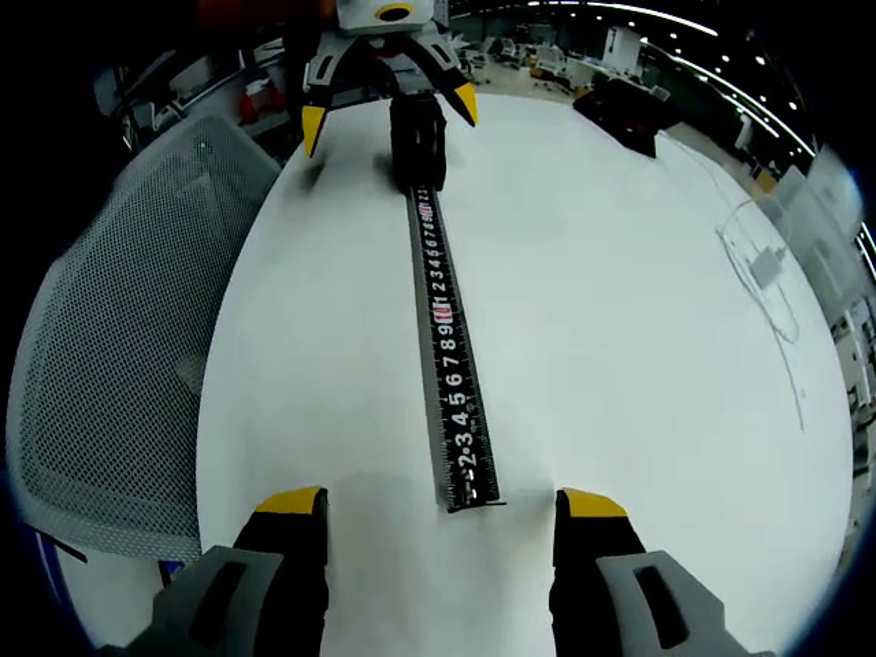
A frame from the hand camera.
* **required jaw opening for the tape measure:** 2.6 cm
